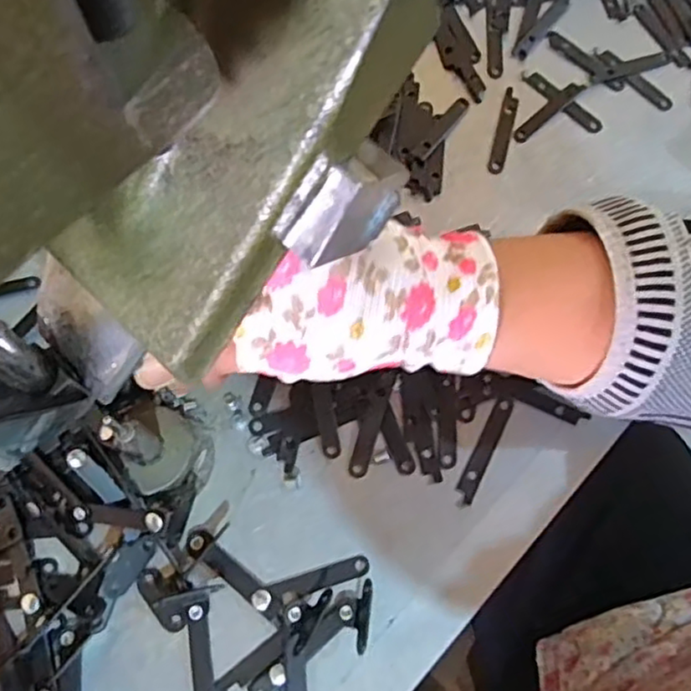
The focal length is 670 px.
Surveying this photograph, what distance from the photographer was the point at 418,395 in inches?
12.59

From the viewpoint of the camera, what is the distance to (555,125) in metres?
0.37

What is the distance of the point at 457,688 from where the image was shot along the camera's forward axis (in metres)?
0.54

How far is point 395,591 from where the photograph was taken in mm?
296

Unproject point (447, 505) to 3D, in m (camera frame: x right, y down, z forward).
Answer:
(0.047, 0.073, 0.307)

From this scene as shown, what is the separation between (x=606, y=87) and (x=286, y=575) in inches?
12.37

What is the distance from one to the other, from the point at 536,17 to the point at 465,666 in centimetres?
47.2

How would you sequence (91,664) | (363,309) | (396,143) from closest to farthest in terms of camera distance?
(363,309), (91,664), (396,143)

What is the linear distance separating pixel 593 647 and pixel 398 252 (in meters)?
0.29

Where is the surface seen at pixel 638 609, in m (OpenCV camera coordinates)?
(0.177, 0.159, 0.405)

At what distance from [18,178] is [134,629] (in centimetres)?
26.1

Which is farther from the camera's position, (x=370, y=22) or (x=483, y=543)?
(x=483, y=543)

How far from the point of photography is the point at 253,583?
29.2 cm

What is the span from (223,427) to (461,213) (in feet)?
0.53

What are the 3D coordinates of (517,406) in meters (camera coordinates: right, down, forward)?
(0.082, 0.029, 0.321)

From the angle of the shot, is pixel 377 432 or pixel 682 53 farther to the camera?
pixel 682 53

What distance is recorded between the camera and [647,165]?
367 mm

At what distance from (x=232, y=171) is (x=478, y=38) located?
321mm

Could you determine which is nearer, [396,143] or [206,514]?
[206,514]

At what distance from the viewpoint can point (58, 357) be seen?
0.18m

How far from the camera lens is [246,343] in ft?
0.76

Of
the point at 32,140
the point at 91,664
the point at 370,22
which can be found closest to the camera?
the point at 32,140

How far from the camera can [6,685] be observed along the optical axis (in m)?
0.27
